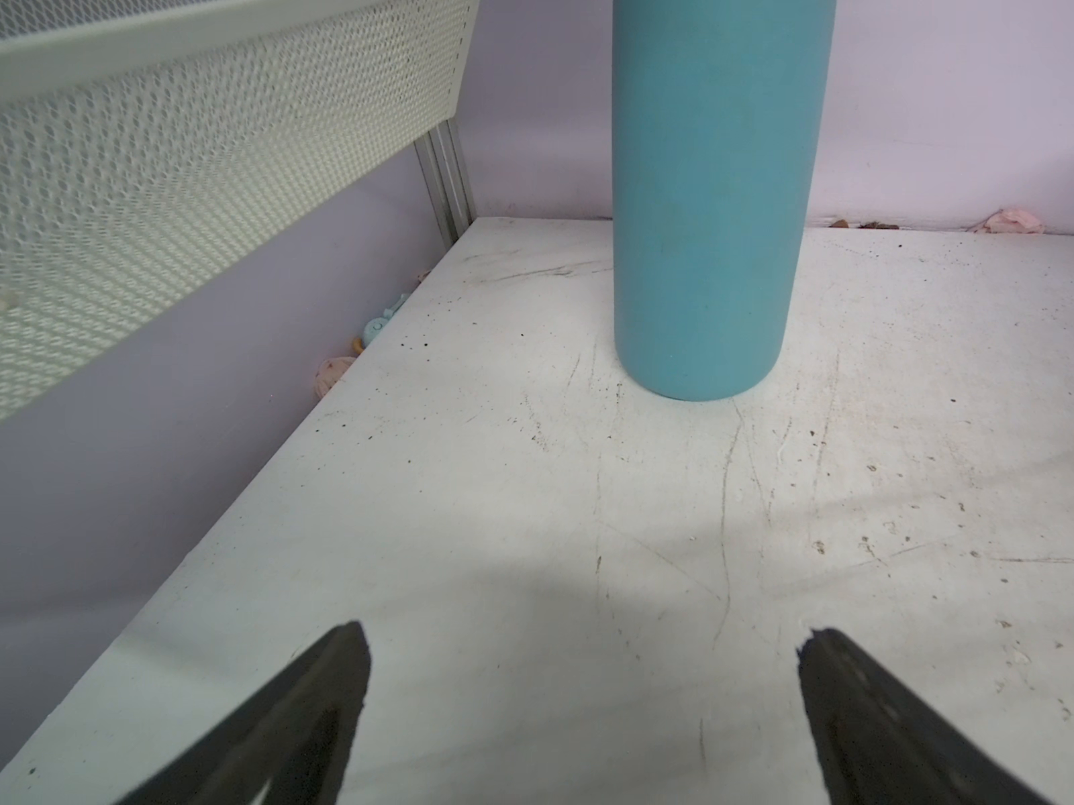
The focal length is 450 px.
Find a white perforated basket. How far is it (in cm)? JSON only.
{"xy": [160, 127], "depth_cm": 10.1}
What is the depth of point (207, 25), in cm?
9.9
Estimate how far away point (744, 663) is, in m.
0.174
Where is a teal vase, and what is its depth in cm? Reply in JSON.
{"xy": [719, 65], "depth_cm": 15.6}
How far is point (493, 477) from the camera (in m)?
0.244
